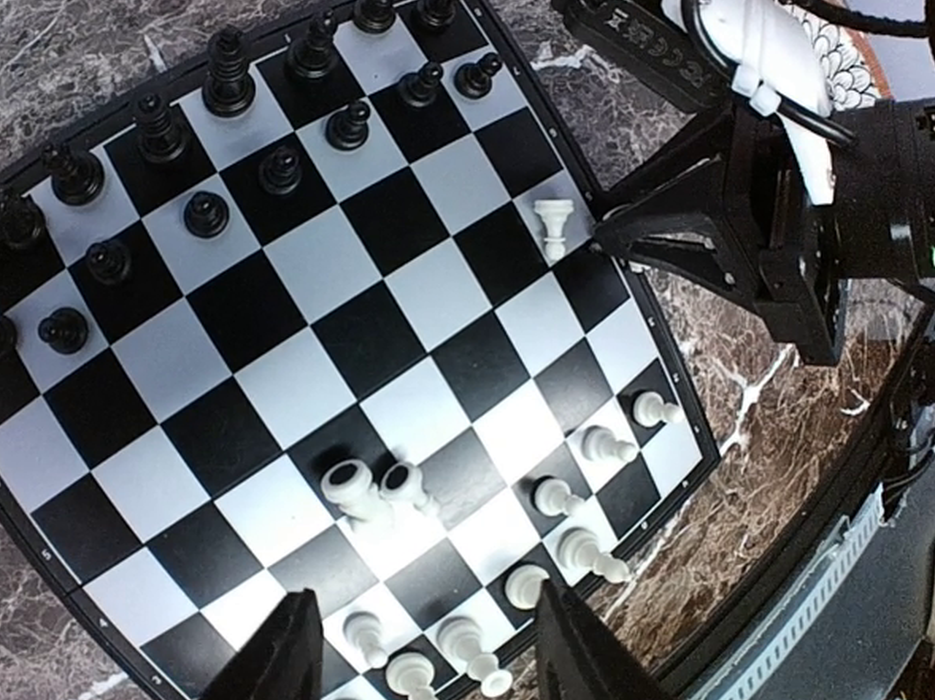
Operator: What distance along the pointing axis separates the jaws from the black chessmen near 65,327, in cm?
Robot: 7.6 cm.
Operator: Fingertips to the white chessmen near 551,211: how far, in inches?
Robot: 6.7 in.
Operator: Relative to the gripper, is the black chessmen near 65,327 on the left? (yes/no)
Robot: Yes.
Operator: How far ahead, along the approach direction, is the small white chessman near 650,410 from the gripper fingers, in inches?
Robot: 5.1 in.
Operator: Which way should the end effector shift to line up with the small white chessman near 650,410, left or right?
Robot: Right.
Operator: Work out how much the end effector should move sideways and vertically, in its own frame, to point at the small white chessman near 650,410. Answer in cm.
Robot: 10.1 cm right, 3.9 cm down.
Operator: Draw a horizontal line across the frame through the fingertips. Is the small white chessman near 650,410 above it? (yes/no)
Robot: Yes.
